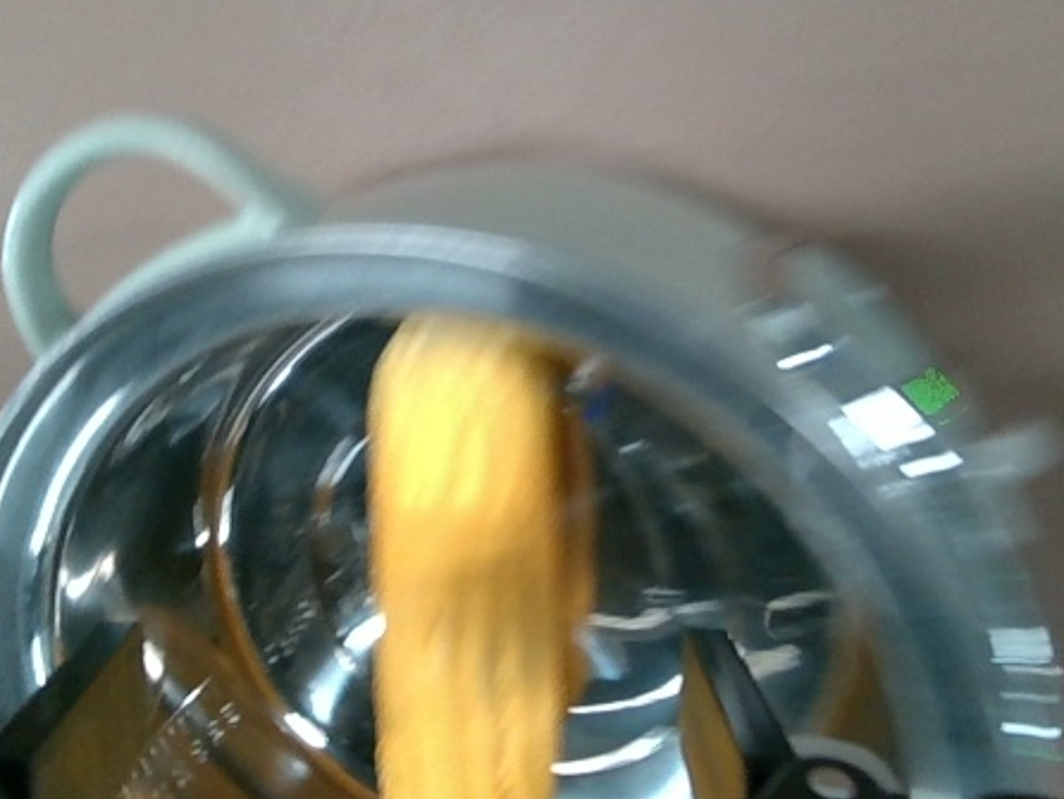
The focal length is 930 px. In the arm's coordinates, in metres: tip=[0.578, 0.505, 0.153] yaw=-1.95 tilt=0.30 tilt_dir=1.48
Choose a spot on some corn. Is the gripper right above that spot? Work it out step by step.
Corn: pixel (480, 561)
Where the gripper would land: (486, 551)
Gap right in the picture ~ -0.002 m
Gap up in the picture ~ -0.003 m
Picture right, in the arm's axes = (cos(yaw), sin(yaw)) = (cos(-1.95), sin(-1.95)) = (-0.370, -0.929)
Picture up, in the arm's axes = (-sin(yaw), cos(yaw)) = (0.929, -0.370)
Move = gap right * picture right + gap up * picture up = -0.002 * (-0.370, -0.929) + (-0.003) * (0.929, -0.370) = (-0.002, 0.003) m
Target = tip + move = (0.578, 0.505) + (-0.002, 0.003) = (0.576, 0.508) m
Distance to move = sqrt((-0.002)**2 + 0.003**2) = 0.004 m
Lined up (within 0.02 m)? 0.004 < 0.02, so yes
